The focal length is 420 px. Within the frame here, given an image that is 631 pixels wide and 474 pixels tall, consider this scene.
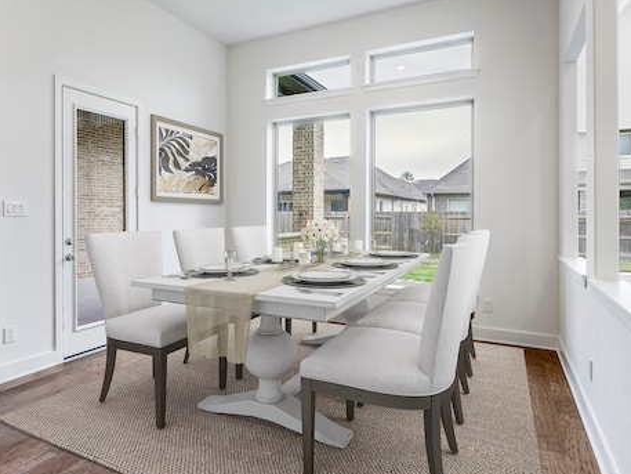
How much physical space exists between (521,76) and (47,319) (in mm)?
4201

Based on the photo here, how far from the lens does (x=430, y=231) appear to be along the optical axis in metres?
4.22

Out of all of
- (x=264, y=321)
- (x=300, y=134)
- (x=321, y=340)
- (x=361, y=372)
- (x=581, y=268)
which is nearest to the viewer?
(x=361, y=372)

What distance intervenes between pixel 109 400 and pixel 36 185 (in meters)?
1.60

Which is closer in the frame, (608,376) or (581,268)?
(608,376)

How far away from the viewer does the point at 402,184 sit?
170 inches

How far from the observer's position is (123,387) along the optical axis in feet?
8.82

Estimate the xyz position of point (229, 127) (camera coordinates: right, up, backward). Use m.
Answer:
(-1.01, 1.29, -4.91)

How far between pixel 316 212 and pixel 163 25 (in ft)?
7.94

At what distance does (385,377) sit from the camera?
1.64 metres

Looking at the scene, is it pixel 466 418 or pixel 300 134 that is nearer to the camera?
pixel 466 418

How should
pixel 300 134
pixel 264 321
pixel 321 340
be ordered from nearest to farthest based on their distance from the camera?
1. pixel 264 321
2. pixel 321 340
3. pixel 300 134

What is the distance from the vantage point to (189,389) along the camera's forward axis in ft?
8.74

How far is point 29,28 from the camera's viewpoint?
9.39ft

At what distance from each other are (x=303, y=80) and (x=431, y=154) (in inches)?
65.0

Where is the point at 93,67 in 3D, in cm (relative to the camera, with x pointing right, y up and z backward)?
(-180, 138, -333)

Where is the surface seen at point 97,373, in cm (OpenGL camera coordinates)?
(-151, -94, -294)

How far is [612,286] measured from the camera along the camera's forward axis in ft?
6.31

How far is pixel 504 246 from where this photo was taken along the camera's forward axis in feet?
12.2

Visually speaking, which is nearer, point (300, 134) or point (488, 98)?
point (488, 98)

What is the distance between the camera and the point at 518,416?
2.35 m

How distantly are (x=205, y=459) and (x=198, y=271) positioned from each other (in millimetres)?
889

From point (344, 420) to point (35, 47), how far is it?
321cm
